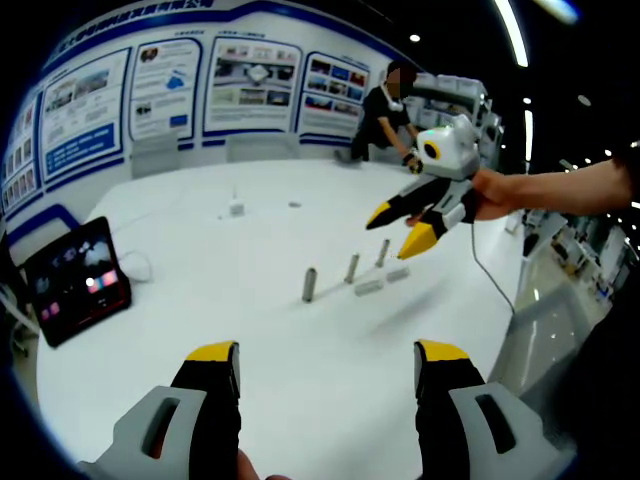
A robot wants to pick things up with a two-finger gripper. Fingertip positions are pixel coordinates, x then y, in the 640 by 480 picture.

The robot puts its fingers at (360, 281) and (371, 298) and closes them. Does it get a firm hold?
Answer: No

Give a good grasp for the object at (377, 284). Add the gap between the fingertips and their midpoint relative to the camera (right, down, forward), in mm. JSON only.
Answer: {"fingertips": [[365, 279], [378, 295]], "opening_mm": 40, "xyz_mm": [82, 71, 345]}

